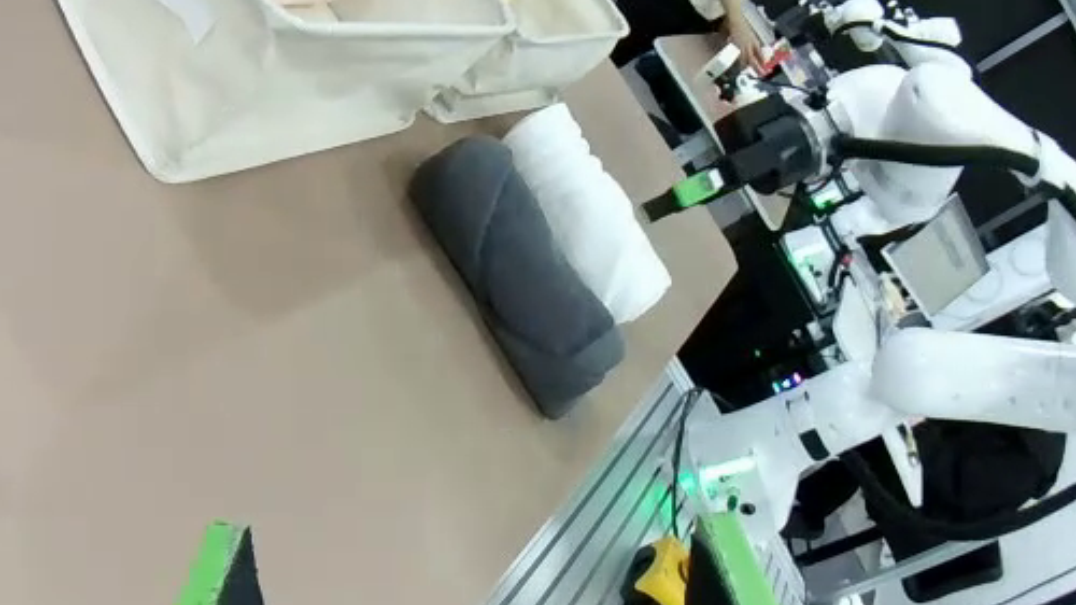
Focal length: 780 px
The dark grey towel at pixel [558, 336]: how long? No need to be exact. Looks like 8 inches.
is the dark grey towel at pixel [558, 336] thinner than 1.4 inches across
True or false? False.
